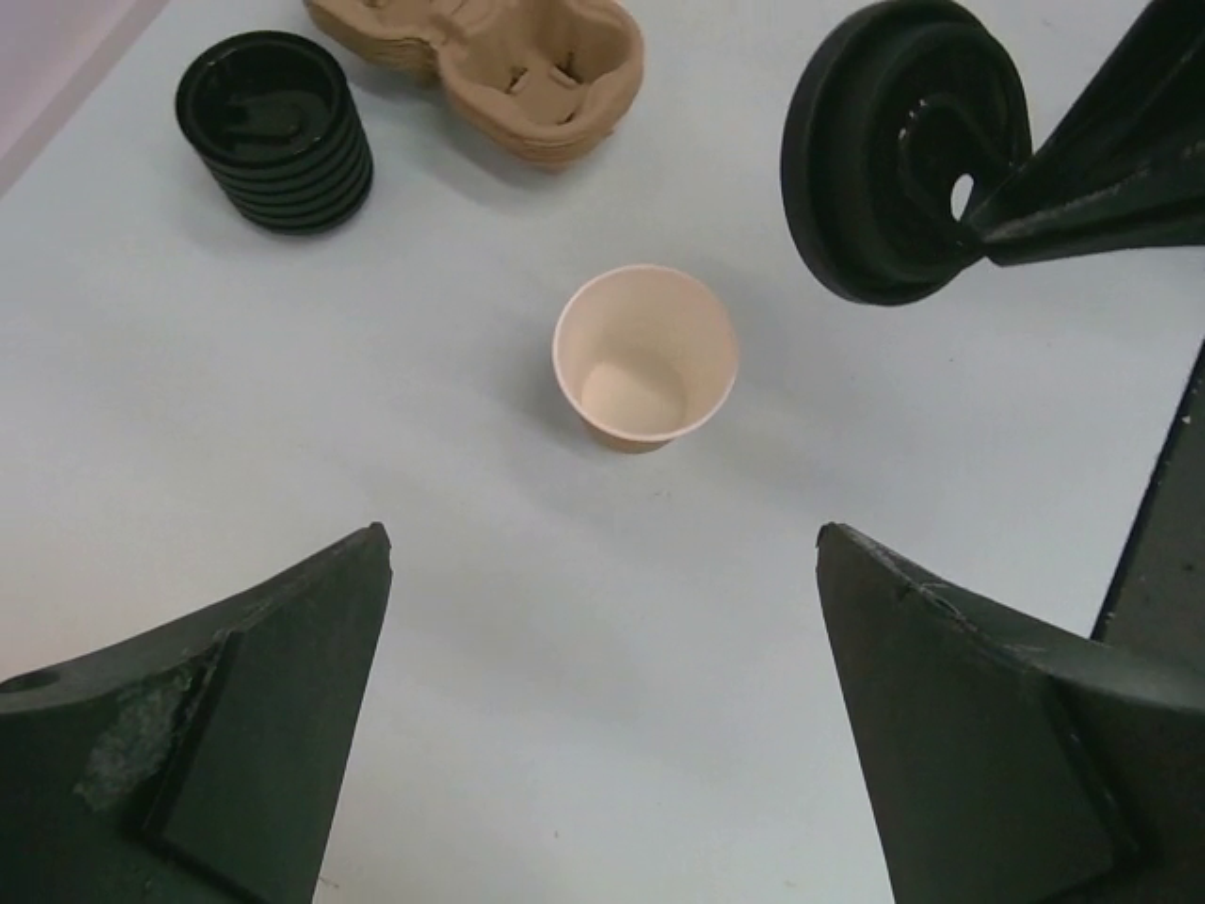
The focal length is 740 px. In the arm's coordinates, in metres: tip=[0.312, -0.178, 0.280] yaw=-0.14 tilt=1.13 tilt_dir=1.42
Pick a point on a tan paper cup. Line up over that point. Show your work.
Tan paper cup: pixel (646, 339)
Where the gripper would land: (597, 610)
Gap right in the image: about 0.030 m
Gap up in the image: about 0.154 m
Image right, in the arm's axes = (cos(yaw), sin(yaw)) = (cos(-0.14), sin(-0.14)) = (0.990, -0.140)
Image up, in the arm's axes = (-sin(yaw), cos(yaw)) = (0.140, 0.990)
Move = gap right * image right + gap up * image up = 0.030 * (0.990, -0.140) + 0.154 * (0.140, 0.990) = (0.051, 0.148) m
Target = tip + move = (0.312, -0.178) + (0.051, 0.148) = (0.363, -0.030) m
Distance to move = sqrt(0.051^2 + 0.148^2) = 0.157 m
Lined up to begin with (within 0.02 m)? 0.157 >= 0.02, so no
